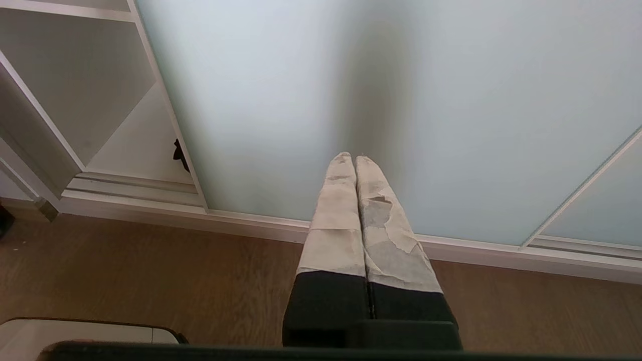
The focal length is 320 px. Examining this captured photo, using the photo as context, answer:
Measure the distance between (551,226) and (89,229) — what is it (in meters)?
1.17

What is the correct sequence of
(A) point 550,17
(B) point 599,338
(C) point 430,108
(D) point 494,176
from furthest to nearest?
(B) point 599,338
(D) point 494,176
(C) point 430,108
(A) point 550,17

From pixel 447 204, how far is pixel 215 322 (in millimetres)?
587

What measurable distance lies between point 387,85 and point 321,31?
0.447ft

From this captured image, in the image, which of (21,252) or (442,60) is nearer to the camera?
(442,60)

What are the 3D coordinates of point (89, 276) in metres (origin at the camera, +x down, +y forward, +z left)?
(0.229, 0.772, 0.565)

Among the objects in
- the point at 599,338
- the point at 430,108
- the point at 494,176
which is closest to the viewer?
the point at 430,108

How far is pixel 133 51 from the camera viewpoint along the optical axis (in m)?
1.03

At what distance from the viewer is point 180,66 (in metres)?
0.54

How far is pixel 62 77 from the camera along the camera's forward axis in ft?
2.58

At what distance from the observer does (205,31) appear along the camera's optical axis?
0.49 m

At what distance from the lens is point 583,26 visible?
17.15 inches

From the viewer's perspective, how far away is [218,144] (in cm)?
66.1

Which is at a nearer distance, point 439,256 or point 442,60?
point 442,60

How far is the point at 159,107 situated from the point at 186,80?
2.019 ft

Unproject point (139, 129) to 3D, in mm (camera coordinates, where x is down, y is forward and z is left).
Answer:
(-165, 1006, 574)

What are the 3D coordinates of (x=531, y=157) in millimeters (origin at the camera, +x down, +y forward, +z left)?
(-47, 605, -394)

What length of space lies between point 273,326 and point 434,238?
0.45 meters

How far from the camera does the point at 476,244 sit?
32.28 inches

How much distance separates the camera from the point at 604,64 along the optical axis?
469 mm

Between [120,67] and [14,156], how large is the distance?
0.40 m

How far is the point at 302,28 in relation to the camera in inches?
18.77

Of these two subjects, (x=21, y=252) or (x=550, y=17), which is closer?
(x=550, y=17)
